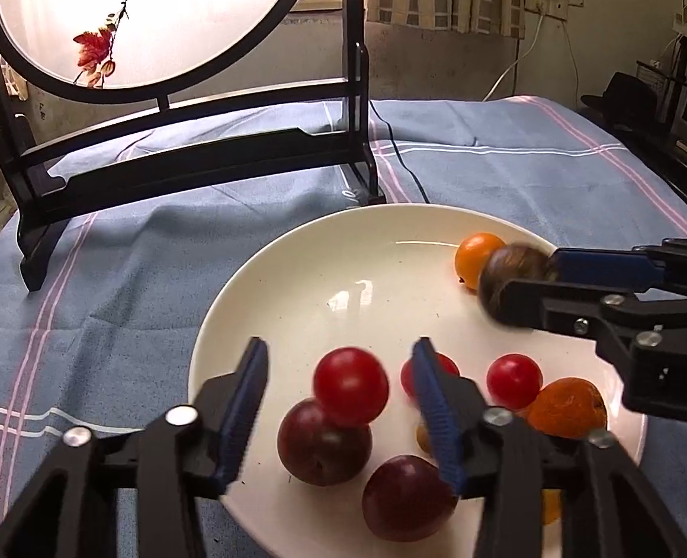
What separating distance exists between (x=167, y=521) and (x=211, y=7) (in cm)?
31.5

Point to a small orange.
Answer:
(478, 259)

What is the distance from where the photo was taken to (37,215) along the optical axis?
0.271 metres

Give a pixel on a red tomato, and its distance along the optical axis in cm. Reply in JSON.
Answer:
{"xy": [350, 386], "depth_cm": 12.3}

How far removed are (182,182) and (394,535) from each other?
317mm

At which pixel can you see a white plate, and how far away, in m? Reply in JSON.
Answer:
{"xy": [321, 294], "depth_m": 0.240}

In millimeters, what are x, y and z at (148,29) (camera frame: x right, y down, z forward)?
(-156, -196, 208)

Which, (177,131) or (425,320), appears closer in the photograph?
(425,320)

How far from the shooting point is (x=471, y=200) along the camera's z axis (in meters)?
0.336

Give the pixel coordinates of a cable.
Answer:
(404, 170)

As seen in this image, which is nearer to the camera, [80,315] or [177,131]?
[80,315]

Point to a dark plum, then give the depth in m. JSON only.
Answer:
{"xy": [324, 445], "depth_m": 0.137}

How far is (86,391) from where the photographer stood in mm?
183

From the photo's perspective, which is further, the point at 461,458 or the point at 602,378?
the point at 602,378

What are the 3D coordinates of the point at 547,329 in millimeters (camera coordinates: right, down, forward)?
(70, 18, 111)

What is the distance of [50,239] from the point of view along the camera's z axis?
0.290 m

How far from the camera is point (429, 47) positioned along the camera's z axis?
865mm

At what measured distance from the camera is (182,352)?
219 millimetres

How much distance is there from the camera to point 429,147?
1.352 ft

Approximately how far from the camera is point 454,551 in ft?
0.408

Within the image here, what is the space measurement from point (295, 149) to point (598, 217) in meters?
0.320

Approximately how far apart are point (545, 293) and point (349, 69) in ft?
0.824

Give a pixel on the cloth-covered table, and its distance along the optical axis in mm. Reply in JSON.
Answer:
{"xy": [66, 318], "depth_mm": 228}
